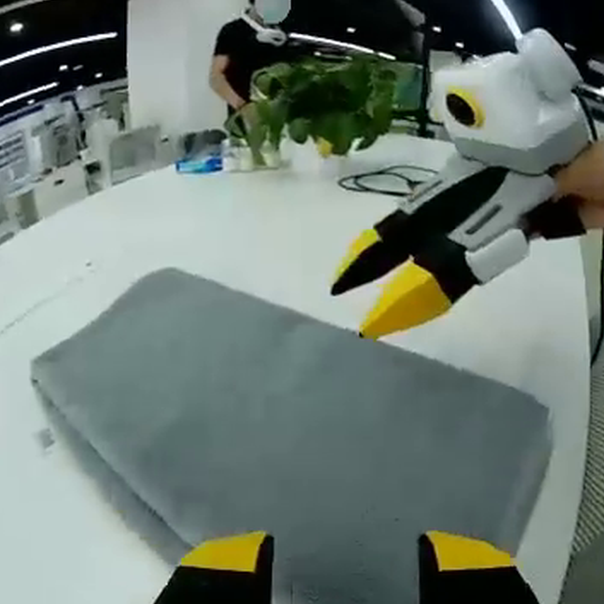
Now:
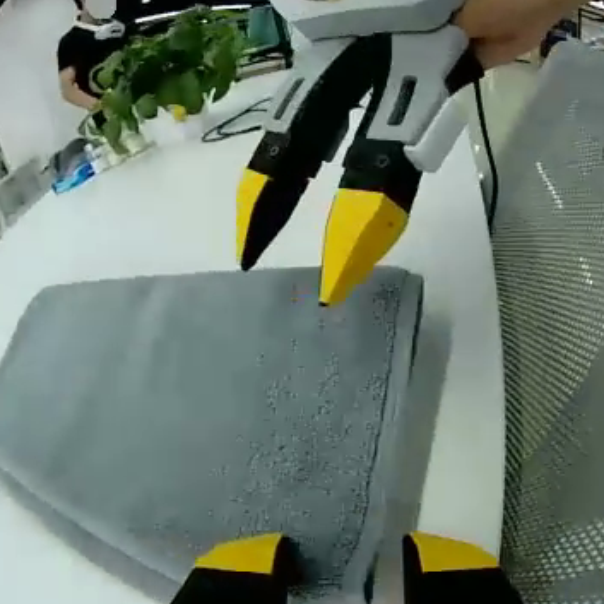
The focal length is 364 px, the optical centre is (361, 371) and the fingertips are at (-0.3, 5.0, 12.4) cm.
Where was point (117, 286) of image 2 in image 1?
[248, 302]
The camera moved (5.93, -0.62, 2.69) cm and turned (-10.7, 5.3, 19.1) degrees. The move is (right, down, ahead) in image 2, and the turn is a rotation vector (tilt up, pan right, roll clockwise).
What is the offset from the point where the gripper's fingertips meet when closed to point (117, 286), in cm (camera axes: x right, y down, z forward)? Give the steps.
In image 1: (248, 302)
Lens distortion: too large to triangulate
Depth ≈ 21.6 cm
Right of the camera ≈ -17.7 cm
Down from the camera ≈ -6.2 cm
From the fingertips = (right, down, depth) - fingertips = (-17.7, -6.2, 21.6) - (-0.3, 5.0, 12.4) = (-17.4, -11.2, 9.2) cm
Between the fingers? no
